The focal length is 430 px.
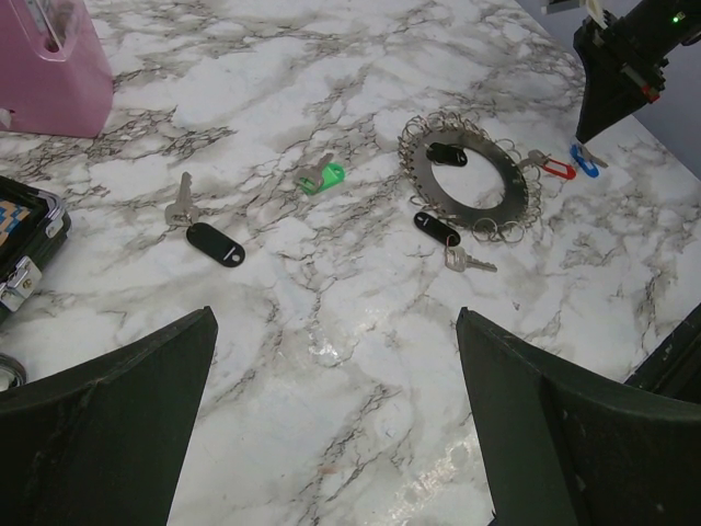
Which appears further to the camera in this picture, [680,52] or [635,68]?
[680,52]

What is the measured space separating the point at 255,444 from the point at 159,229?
0.17 metres

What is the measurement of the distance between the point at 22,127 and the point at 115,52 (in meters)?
0.12

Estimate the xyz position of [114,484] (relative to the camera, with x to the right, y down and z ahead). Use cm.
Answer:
(-5.0, 4.5, 8.8)

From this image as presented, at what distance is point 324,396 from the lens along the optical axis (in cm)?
30.2

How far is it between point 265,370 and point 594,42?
437mm

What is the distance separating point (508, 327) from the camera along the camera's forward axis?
37.5 cm

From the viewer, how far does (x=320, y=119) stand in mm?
431

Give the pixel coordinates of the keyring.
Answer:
(513, 192)

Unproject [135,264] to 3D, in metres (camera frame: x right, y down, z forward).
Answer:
(-0.157, -0.002, 0.308)

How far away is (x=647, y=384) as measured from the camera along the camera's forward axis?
393mm

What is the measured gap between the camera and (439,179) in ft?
1.44

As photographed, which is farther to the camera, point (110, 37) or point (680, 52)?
point (680, 52)

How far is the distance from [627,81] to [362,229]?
12.56 inches

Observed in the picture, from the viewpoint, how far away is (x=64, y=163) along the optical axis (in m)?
0.33

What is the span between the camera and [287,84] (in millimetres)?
443

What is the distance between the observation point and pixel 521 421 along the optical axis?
0.10m

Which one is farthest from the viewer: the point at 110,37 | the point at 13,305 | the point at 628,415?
the point at 110,37
